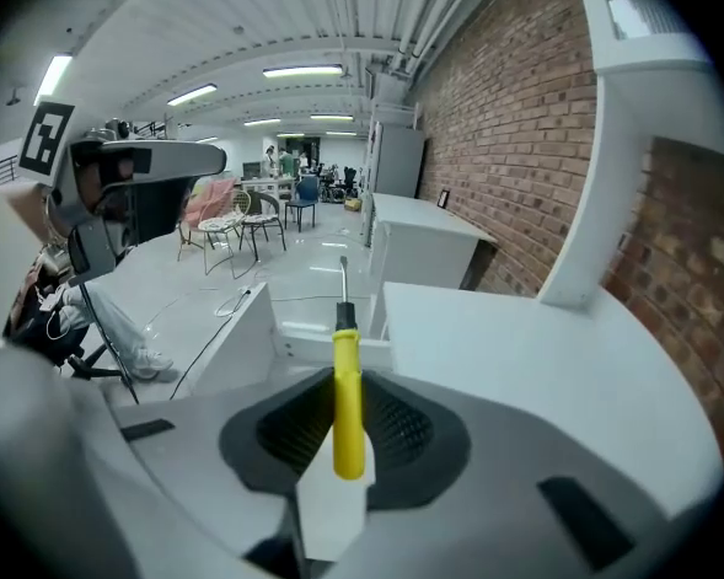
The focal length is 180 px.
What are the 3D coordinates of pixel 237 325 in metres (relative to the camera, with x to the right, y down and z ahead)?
(-0.179, 0.053, 0.236)

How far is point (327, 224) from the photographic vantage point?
318.5 cm

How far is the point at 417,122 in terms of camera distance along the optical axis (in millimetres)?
2000

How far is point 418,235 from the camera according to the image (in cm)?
84.3

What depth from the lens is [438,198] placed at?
1.60m

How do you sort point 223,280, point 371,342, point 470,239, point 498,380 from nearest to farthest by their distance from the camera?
point 498,380
point 371,342
point 470,239
point 223,280

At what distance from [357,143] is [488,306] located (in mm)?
5050

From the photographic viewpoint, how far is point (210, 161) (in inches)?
4.14

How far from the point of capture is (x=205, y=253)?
186.2cm

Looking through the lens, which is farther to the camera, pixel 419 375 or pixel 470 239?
pixel 470 239

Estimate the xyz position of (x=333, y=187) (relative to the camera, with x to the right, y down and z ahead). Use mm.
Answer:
(-715, -2637, 4397)

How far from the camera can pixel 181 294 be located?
4.086 ft

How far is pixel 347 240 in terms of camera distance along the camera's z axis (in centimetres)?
261.6

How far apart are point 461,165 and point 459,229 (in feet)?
2.41

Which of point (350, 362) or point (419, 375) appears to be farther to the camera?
point (419, 375)

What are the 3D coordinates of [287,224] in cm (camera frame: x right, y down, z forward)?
(-130.0, -113.3, 298.7)

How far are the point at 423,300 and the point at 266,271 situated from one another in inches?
70.01

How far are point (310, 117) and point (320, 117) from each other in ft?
0.86

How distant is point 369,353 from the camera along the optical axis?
36.3 centimetres

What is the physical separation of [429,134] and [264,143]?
14.097 feet

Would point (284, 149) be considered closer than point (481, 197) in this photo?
No

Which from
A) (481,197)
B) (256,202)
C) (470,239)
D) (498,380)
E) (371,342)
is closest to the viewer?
(498,380)

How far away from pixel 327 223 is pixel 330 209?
1122mm
